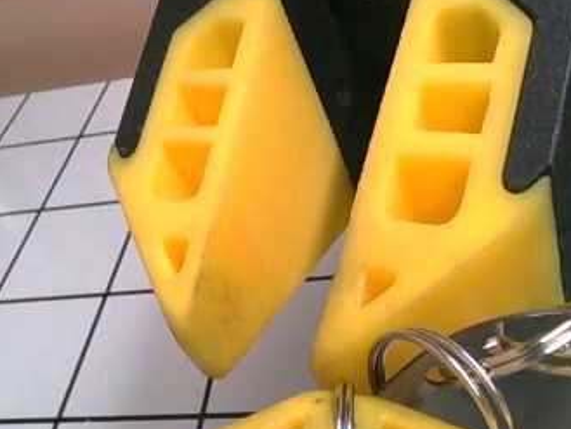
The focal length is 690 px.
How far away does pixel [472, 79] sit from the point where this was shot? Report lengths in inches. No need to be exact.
around 4 inches

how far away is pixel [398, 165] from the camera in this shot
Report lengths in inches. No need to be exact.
around 4 inches

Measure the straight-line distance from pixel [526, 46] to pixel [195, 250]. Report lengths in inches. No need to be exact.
around 2 inches

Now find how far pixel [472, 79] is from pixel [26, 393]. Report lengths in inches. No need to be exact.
around 18 inches

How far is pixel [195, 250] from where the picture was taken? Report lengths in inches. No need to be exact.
around 4 inches

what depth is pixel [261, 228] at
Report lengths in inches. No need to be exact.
around 5 inches

